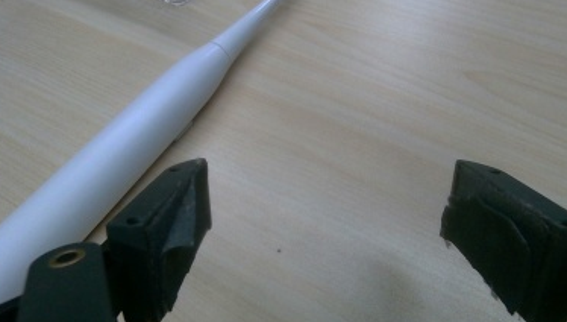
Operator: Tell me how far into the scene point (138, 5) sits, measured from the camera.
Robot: ~21.9 centimeters
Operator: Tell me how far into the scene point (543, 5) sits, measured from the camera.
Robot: ~20.1 centimeters
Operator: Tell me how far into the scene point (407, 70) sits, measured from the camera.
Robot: ~18.0 centimeters
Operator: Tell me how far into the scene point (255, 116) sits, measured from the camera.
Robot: ~17.0 centimeters
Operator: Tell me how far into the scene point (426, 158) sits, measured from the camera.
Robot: ~15.3 centimeters
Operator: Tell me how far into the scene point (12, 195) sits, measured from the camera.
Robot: ~15.6 centimeters
